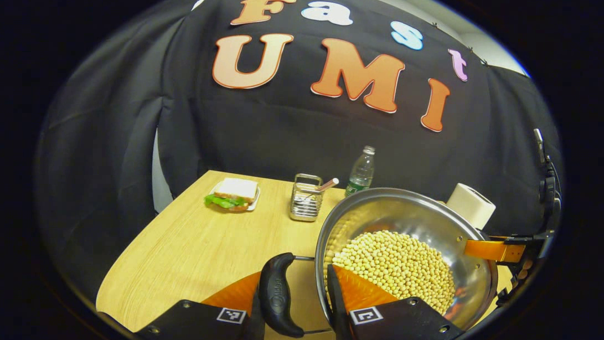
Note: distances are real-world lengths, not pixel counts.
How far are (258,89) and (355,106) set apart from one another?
388 mm

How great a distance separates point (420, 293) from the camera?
0.13m

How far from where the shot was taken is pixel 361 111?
0.66m

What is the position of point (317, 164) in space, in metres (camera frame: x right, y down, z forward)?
(0.066, -0.029, 0.755)

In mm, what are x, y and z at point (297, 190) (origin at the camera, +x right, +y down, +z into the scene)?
(-13, 60, 450)

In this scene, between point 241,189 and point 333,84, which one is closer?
point 241,189

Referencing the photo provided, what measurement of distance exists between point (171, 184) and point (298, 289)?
75.9 centimetres

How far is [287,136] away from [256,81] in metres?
0.29

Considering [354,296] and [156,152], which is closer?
[354,296]

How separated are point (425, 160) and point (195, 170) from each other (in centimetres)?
113.1

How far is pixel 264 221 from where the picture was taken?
1.355 feet

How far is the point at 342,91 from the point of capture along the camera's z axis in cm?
62.6

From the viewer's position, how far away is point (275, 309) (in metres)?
0.07

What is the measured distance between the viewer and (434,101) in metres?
0.60

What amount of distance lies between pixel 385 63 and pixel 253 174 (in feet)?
2.66

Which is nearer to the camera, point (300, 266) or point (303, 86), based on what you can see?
point (300, 266)

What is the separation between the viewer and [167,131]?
1.942 ft

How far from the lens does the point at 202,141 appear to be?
2.329ft

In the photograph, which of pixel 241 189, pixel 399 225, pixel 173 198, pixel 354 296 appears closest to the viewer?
pixel 354 296

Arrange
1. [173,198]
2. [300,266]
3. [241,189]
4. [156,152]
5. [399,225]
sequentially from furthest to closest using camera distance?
[173,198] > [156,152] > [241,189] > [300,266] > [399,225]

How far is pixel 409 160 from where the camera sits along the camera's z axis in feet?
2.40

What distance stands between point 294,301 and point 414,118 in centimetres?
84.6

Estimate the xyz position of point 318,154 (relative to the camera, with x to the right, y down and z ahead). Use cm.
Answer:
(6.7, -7.5, 73.6)
